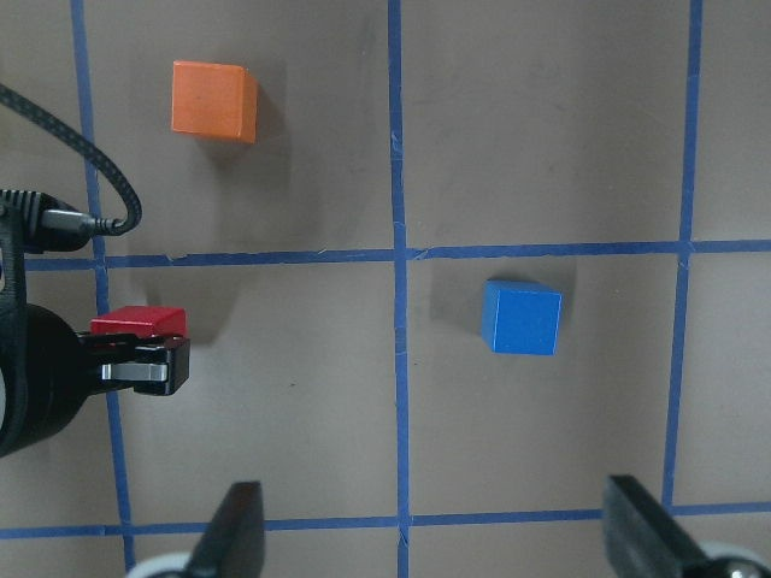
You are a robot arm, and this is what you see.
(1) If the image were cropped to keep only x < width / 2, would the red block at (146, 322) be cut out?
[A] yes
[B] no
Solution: [B]
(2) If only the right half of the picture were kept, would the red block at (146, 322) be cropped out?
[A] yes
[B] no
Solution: [A]
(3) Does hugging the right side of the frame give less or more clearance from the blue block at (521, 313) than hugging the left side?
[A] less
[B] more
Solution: [A]
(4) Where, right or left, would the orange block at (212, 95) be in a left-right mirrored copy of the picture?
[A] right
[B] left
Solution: [A]
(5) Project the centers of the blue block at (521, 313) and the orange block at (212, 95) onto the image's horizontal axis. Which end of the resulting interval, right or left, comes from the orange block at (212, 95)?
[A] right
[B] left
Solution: [B]
